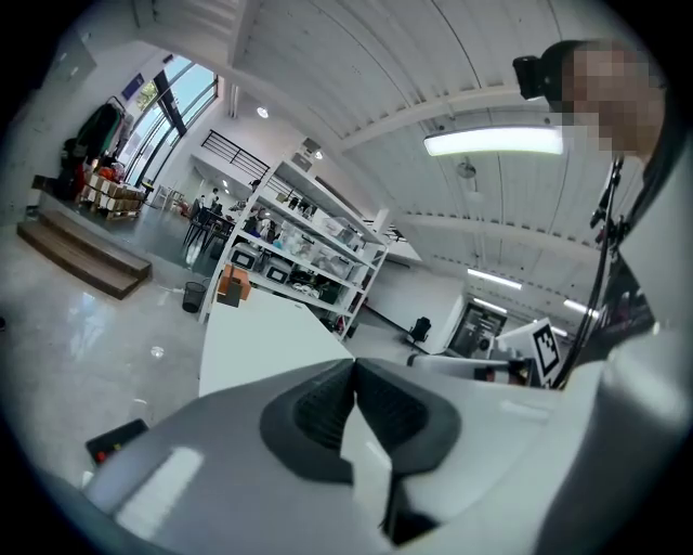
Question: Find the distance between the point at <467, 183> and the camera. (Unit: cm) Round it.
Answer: 170 cm

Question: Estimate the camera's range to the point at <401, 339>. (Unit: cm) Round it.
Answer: 478 cm

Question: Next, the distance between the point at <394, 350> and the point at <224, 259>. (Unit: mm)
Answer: 3759 mm

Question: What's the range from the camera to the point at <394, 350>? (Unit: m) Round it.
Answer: 3.64 m

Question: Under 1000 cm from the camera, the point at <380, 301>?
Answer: Yes

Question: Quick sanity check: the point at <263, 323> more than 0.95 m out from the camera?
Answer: No

